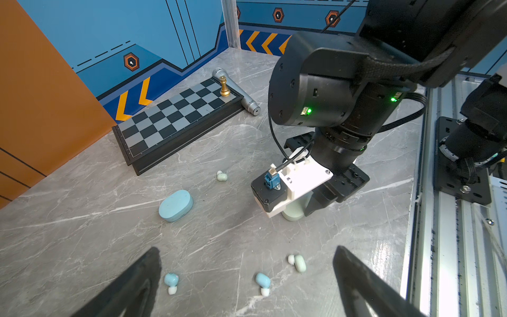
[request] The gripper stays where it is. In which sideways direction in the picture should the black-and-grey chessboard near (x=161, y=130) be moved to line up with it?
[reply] Right
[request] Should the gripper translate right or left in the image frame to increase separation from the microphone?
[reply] Left
